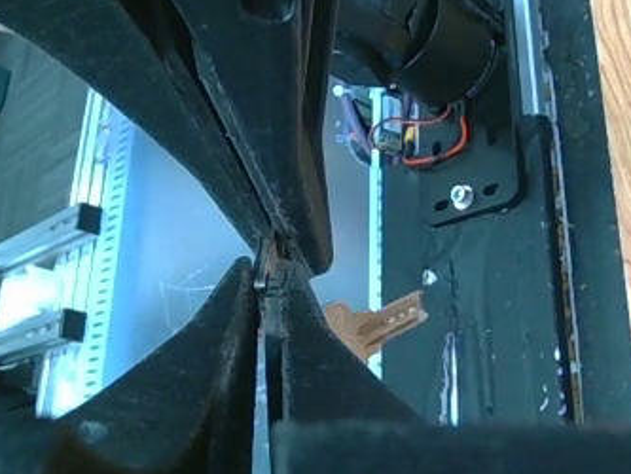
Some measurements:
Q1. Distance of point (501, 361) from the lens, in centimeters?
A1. Approximately 43.7 cm.

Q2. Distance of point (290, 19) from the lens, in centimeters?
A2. Approximately 11.7 cm.

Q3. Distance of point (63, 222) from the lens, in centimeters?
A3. Approximately 84.8 cm.

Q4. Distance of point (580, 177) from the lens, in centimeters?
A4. Approximately 43.6 cm.

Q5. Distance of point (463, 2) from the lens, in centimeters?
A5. Approximately 46.2 cm.

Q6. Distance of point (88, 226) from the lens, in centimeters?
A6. Approximately 82.2 cm.

